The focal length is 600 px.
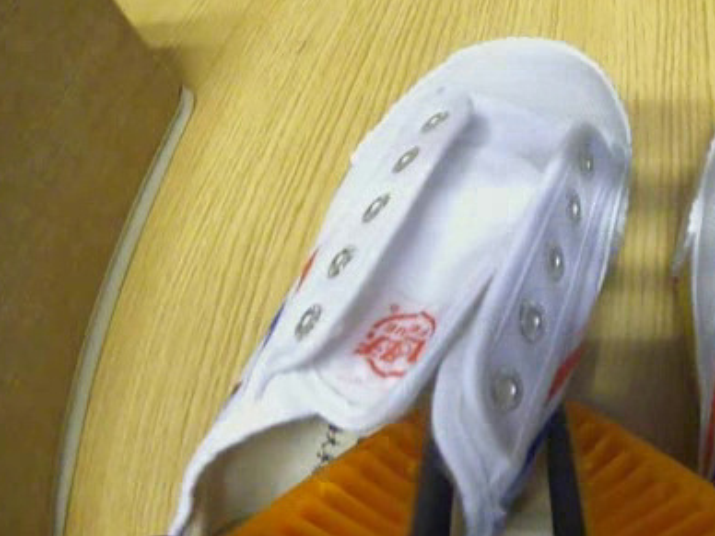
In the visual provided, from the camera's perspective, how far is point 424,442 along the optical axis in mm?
127

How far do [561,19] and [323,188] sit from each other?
13.7 cm

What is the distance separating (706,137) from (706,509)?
16.6cm

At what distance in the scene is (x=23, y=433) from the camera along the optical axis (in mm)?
198

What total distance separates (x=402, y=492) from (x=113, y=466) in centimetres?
15.3

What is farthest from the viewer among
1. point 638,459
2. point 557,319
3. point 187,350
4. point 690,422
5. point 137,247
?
point 137,247

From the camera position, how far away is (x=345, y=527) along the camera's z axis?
10.2 centimetres

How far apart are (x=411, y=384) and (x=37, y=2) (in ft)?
0.613

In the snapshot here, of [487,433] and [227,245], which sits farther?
[227,245]

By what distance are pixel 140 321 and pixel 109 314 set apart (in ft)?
0.059

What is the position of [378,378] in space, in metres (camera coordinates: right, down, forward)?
(0.004, 0.027, 0.127)

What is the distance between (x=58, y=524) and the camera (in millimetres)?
210

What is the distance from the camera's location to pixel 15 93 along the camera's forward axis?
0.581ft

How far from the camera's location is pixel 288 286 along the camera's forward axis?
0.730 feet

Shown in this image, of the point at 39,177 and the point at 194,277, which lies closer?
the point at 39,177

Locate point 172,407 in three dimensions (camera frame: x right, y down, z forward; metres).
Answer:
(-0.071, 0.062, 0.217)

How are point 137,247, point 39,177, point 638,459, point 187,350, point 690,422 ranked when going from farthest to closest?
1. point 137,247
2. point 187,350
3. point 39,177
4. point 690,422
5. point 638,459

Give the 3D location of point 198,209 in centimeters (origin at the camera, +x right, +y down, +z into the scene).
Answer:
(-6.8, -2.6, 25.0)

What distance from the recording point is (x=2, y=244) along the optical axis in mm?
186

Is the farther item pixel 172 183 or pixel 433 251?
pixel 172 183

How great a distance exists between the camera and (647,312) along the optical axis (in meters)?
0.179

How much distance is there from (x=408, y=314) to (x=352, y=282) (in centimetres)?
1.4

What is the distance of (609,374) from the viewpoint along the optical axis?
6.93 inches
